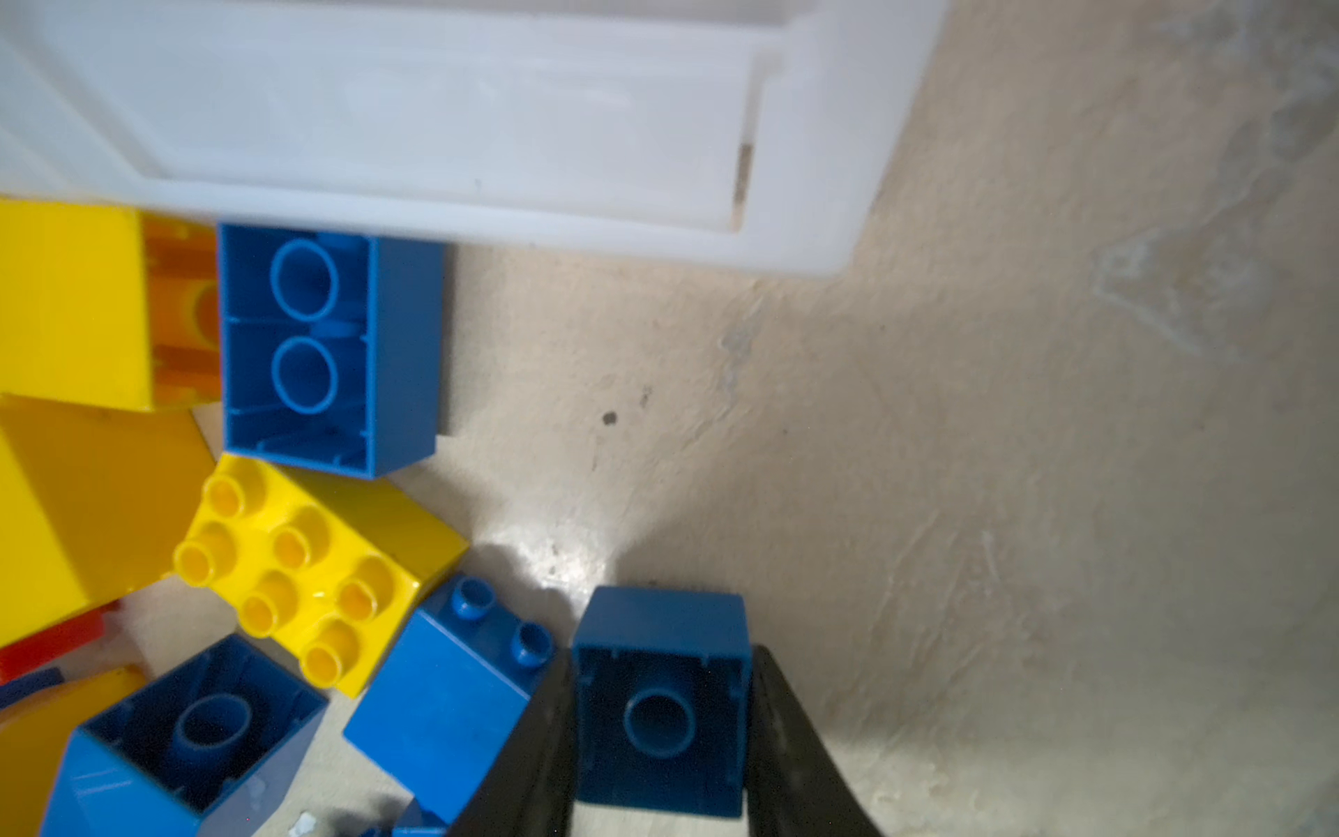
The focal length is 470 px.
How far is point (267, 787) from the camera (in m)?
0.116
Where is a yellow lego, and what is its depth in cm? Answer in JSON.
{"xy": [323, 553], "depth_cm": 9.5}
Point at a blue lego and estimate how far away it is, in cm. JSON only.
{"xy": [332, 303], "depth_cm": 8.6}
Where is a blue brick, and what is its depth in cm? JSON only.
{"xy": [434, 719], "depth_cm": 10.1}
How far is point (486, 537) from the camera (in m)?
0.112
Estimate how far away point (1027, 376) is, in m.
0.092
